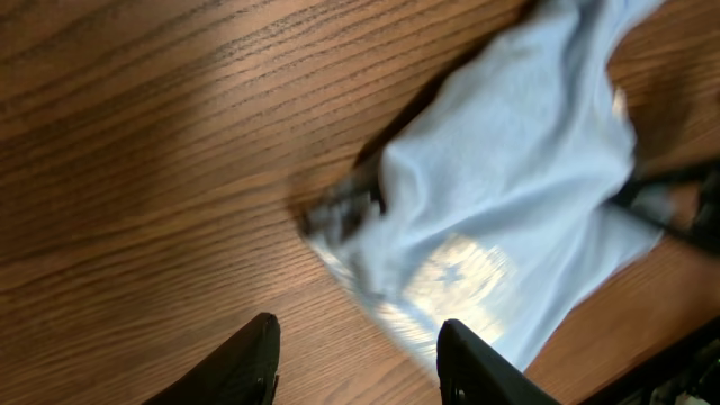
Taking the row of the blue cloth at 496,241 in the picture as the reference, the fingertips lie below it.
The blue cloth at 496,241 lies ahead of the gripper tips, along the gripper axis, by 6 inches.
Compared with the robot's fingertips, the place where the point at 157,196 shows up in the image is higher.
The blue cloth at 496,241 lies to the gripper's right.
